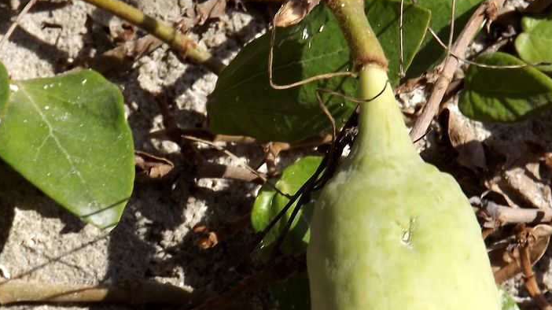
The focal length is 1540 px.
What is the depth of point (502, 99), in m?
0.36
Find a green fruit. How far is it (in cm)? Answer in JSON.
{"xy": [399, 271], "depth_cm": 27.8}
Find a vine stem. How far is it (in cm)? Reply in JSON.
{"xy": [99, 1], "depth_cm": 35.9}
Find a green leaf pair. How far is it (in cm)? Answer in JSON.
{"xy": [16, 130], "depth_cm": 33.8}
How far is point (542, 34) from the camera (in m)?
0.37
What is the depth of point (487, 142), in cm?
37.5
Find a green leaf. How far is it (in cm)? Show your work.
Pixel: (297, 67)
Endpoints: (209, 124), (423, 9)
Apparent span = √((423 − 209)² + (124 − 9)²) = 243 px
Real span ≈ 5.2 cm
Depth = focal length × real span / apparent span = 1540 × 5.2 / 243 = 33.0 cm
